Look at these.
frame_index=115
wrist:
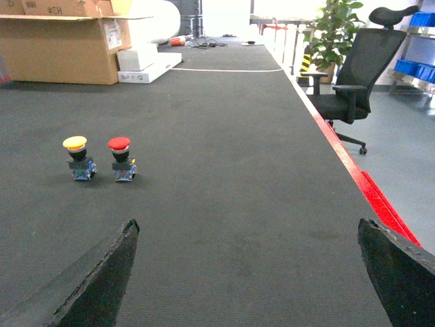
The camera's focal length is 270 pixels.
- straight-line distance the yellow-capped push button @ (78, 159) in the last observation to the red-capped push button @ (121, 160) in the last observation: 7.9 cm.
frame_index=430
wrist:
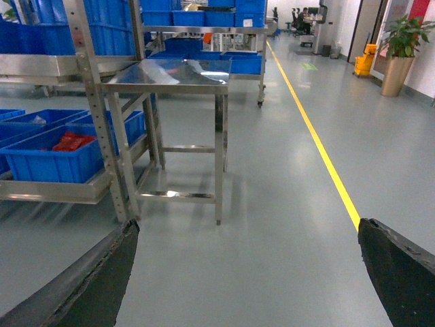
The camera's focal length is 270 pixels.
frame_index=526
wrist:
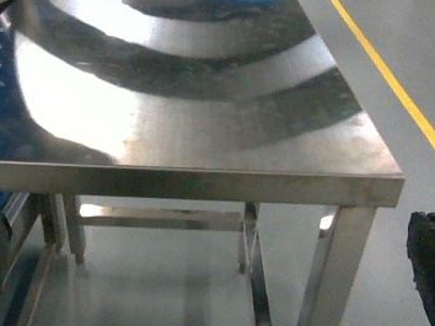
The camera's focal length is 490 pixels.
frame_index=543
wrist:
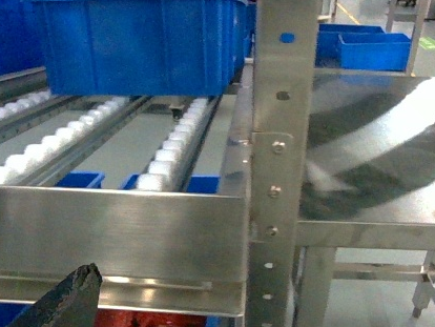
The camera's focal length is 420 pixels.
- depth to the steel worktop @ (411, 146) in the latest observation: 66.1 cm.
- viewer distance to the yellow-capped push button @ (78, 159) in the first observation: 49.5 cm.
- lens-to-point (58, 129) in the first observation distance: 73.4 cm.
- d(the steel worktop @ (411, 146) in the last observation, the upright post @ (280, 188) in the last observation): 35.4 cm.
